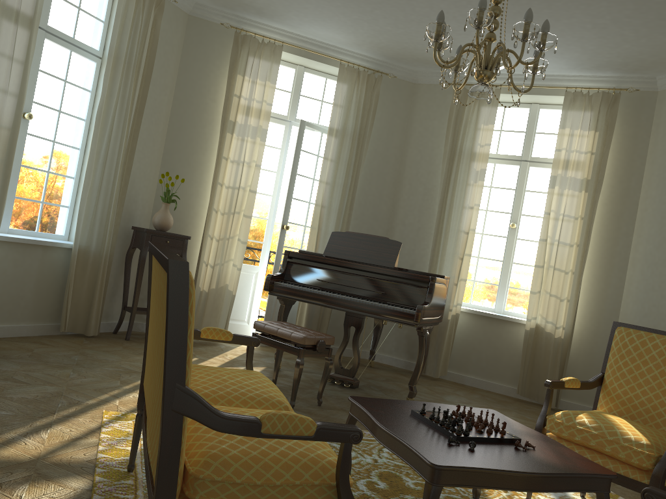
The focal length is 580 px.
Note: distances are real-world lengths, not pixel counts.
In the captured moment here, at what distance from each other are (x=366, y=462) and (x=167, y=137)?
4.27 m

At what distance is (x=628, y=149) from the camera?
20.1 ft

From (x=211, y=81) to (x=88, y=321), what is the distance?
9.43 ft

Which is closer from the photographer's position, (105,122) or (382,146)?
(105,122)

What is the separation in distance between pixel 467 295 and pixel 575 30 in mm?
3165

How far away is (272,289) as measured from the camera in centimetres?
531

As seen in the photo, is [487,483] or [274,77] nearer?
[487,483]

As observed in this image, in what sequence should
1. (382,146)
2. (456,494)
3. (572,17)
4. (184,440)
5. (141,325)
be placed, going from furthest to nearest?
(382,146)
(141,325)
(572,17)
(456,494)
(184,440)

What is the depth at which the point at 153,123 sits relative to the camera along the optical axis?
19.9 ft

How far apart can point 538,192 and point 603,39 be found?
1.91 metres

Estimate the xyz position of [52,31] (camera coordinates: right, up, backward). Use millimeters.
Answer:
(-2530, 1967, -5201)

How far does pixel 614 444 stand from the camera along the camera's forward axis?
2.84 metres

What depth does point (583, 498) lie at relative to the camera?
11.3 feet

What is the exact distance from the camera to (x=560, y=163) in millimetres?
6282

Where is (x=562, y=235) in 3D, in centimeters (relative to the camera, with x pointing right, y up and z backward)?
(245, 15, -616)

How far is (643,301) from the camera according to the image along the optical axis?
577 centimetres

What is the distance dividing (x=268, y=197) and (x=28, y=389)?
3833 millimetres

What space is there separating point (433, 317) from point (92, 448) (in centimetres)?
300

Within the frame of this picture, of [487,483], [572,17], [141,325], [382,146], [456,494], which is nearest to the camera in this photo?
[487,483]

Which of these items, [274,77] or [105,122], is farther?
[274,77]

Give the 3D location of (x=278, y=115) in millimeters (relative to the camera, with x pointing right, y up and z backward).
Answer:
(-663, 1620, -6955)

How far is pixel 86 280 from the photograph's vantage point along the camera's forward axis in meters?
5.41

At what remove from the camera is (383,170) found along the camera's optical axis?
7.12 m
